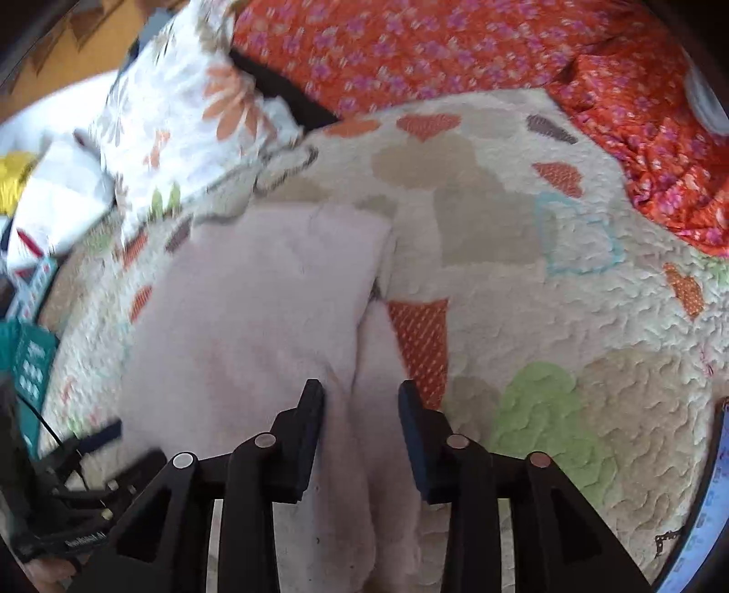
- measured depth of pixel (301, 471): 6.8 cm
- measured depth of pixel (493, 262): 18.6 cm
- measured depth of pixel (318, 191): 28.1 cm
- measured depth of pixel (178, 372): 15.6 cm
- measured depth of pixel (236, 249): 22.6 cm
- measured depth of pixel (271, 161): 36.2 cm
